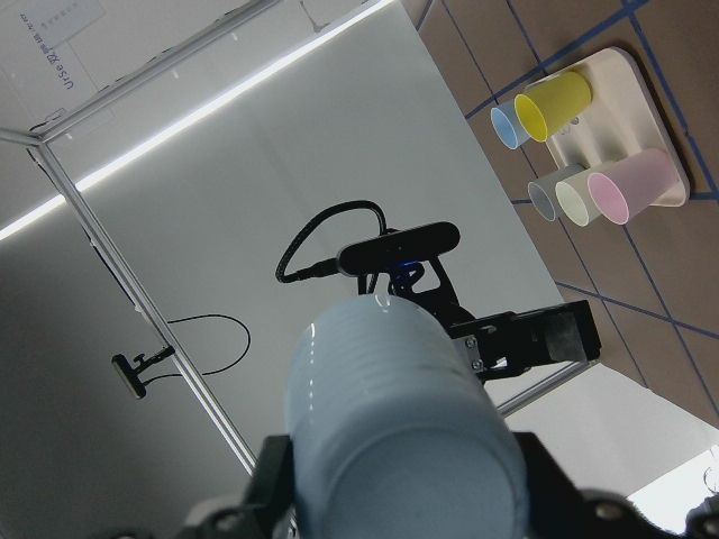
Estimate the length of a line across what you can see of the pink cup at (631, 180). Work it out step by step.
Physical span: about 6.4 cm
Edges: (622, 161), (645, 207)
Span in the image = sqrt((645 - 622)^2 + (207 - 161)^2) = 51 px
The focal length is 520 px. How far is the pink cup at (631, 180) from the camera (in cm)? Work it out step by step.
Distance from the camera = focal length * physical span / span in the image = 520 * 6.4 / 51 = 65.3 cm
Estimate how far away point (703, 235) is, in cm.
67.3
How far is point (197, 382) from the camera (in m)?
1.305
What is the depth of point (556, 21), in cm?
71.2
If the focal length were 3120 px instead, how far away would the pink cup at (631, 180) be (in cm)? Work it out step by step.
Distance from the camera = focal length * physical span / span in the image = 3120 * 6.4 / 51 = 391.5 cm
